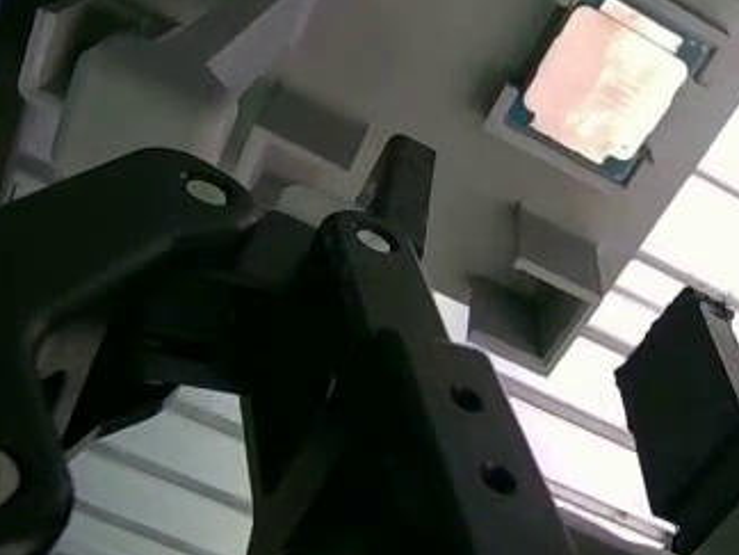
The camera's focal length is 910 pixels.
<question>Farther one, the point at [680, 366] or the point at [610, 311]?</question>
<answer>point at [610, 311]</answer>
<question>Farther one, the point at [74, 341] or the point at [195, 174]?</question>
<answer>point at [195, 174]</answer>
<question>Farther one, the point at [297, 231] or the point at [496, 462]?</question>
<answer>point at [297, 231]</answer>
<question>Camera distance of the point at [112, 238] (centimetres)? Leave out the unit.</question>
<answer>9.5</answer>
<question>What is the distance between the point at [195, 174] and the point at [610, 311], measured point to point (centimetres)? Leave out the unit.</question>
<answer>26.3</answer>
